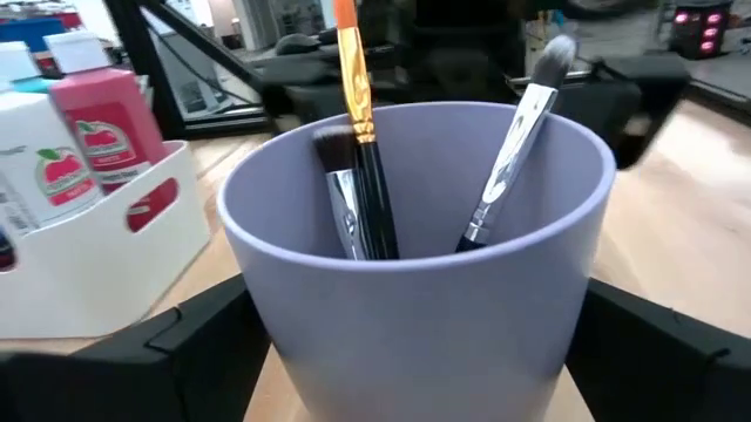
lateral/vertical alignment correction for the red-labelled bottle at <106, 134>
left: 186 millimeters and up: 18 millimeters
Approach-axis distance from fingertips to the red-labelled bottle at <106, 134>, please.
153 millimeters
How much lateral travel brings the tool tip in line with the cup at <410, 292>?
left: 6 millimeters
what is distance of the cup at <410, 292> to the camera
54 millimeters
